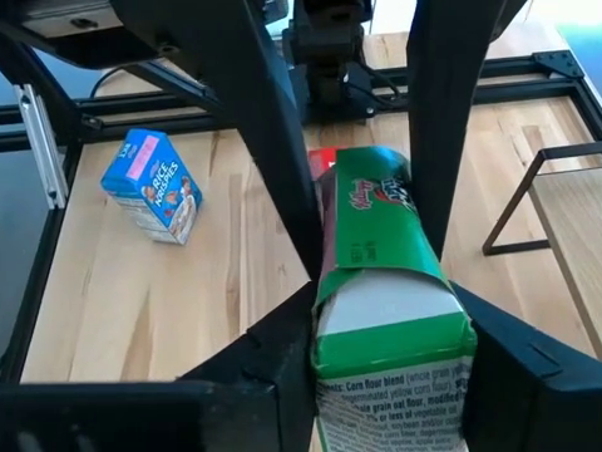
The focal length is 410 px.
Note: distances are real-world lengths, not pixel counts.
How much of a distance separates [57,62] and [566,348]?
730 millimetres

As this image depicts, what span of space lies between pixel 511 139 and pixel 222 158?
16.02 inches

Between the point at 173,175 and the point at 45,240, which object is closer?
the point at 173,175

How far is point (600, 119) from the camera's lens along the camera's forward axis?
1.723ft

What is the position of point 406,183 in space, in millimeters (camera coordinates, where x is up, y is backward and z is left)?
(11, -107, -29)

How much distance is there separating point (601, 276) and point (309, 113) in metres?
0.417

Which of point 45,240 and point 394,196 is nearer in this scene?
point 394,196

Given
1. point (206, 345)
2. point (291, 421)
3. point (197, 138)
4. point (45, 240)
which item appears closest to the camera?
point (291, 421)

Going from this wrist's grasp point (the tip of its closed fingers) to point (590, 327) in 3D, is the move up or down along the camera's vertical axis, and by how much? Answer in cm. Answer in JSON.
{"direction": "down", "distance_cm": 5.6}

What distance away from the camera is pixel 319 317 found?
83 mm

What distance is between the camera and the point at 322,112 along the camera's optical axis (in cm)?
58.0

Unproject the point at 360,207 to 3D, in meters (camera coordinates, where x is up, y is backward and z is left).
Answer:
(0.004, -0.098, -0.015)

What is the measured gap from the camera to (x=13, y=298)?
50.7 cm

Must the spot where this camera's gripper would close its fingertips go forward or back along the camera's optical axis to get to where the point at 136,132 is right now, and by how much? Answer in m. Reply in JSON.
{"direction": "forward", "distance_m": 0.337}

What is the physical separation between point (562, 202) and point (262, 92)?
0.325 m

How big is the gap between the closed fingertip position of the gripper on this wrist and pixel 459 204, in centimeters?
43.8

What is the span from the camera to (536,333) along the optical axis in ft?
0.225

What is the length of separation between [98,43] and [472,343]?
0.450ft

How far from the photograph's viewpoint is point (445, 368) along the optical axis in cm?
7.5

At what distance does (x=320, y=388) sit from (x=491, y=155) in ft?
1.778

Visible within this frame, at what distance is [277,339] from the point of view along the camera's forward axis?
73mm

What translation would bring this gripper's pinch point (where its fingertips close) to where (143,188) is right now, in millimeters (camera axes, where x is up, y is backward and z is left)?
(56, -319, 179)

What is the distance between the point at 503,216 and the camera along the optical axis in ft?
1.302

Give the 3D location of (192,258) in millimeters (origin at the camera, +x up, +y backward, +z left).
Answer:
(-39, -507, 129)

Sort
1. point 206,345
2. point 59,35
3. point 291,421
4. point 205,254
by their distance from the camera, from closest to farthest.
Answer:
1. point 291,421
2. point 59,35
3. point 206,345
4. point 205,254

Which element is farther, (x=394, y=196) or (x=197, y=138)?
(x=197, y=138)

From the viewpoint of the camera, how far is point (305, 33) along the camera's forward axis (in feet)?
1.536
